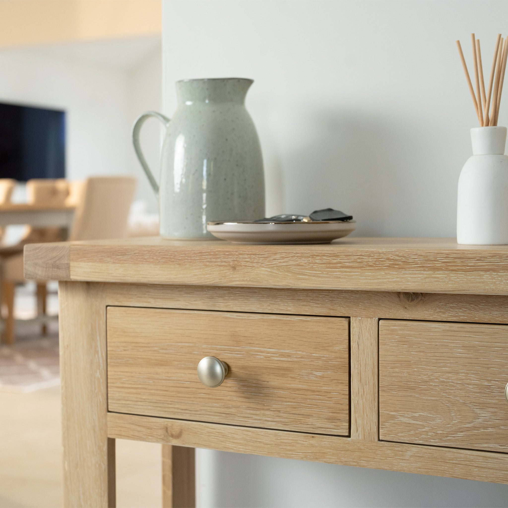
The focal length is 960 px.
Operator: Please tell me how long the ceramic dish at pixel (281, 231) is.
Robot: About 0.18 metres, I think.
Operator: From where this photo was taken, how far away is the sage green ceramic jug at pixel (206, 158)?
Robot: Depth: 1.39 metres.
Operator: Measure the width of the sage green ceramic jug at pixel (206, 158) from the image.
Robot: The sage green ceramic jug at pixel (206, 158): about 0.18 metres.
